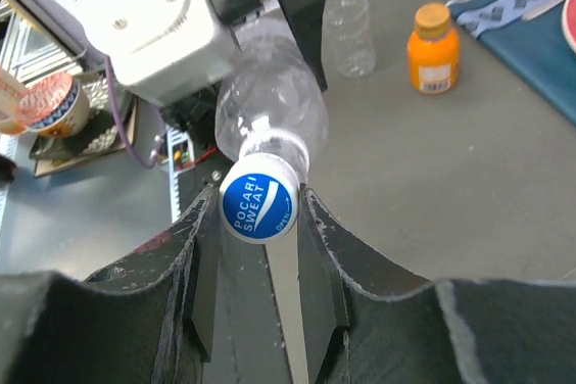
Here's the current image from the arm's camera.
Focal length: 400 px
Prompt: To reach the orange bottle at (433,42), which is stationary, would the white cap at (258,190) move closer to the camera or farther from the camera?
A. closer
B. farther
Response: B

Prompt: The white cap at (258,190): which way does the orange bottle have to move to get there, right or left?
A. left
B. right
Response: A

Prompt: Is the orange bottle narrow enough for a 3 inches grip?
A. Yes
B. No
Response: A

Prompt: To bring the orange bottle over to the white cap at (258,190), does the robot need to move it down or up in the image?
A. down
B. up
Response: A

